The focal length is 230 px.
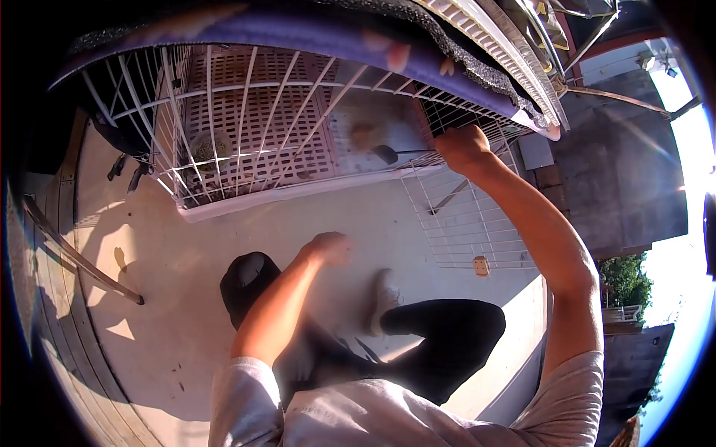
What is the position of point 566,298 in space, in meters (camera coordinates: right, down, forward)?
(0.250, 0.100, 0.209)

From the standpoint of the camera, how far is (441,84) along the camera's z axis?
145mm

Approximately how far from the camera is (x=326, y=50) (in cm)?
7.6

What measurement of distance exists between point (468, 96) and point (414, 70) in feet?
0.283

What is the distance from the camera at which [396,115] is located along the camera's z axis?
0.891 meters

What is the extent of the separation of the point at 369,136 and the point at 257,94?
16.91 inches

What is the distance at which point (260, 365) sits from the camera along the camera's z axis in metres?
0.238

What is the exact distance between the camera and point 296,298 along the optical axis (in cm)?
35.6

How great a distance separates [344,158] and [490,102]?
58.4cm

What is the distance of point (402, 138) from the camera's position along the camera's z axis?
0.892 meters

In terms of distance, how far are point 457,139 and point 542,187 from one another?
287.4 cm

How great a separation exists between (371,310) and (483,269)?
447 millimetres

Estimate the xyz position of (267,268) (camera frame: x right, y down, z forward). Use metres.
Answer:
(-0.206, 0.088, 0.400)

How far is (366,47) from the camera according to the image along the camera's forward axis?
8.8 cm

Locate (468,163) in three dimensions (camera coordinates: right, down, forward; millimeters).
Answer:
(142, -89, 322)

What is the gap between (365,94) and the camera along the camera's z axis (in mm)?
814

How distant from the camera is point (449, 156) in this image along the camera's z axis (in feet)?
1.150
